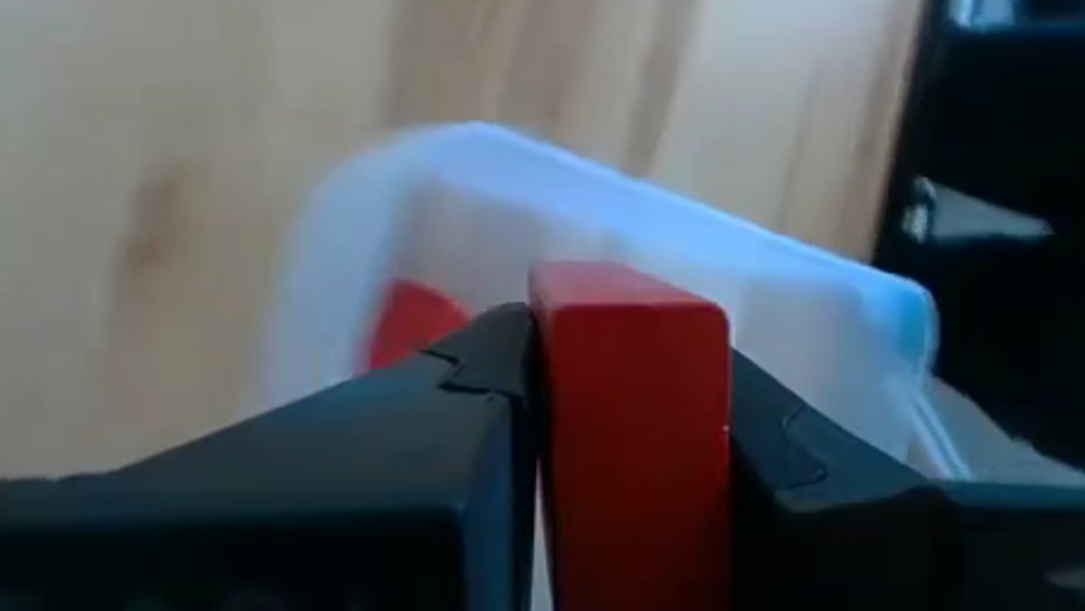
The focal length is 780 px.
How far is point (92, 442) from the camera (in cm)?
17.1
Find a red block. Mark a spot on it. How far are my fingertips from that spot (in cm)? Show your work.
Where the fingertips would meet: at (584, 350), depth ≈ 11.0 cm
Red block: at (635, 336), depth ≈ 6.3 cm
Ahead = object depth − fingertip depth = 6.3 − 11.0 = -4.7 cm
Right of the fingertips ≈ 0.0 cm
Down from the fingertips ≈ -0.9 cm
Total distance = √(ahead² + right² + down²) = √((-4.7)² + 0.0² + (-0.9)²) = 4.8 cm
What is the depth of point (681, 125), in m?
0.26
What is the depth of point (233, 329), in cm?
18.6
